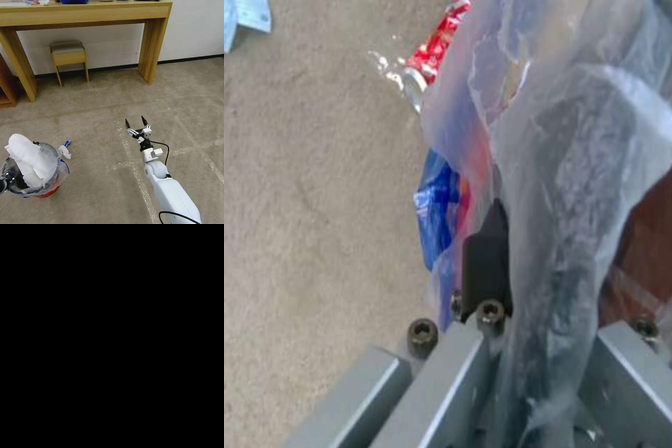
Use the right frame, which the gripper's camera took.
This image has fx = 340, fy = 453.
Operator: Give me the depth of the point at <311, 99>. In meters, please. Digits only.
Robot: 0.389
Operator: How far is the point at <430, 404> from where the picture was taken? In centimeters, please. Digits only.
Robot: 7.1
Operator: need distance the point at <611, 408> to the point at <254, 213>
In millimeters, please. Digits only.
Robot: 392
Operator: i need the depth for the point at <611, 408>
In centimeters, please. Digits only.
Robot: 8.1
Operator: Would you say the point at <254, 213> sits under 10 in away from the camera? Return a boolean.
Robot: false
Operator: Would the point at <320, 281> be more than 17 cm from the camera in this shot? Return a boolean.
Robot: true
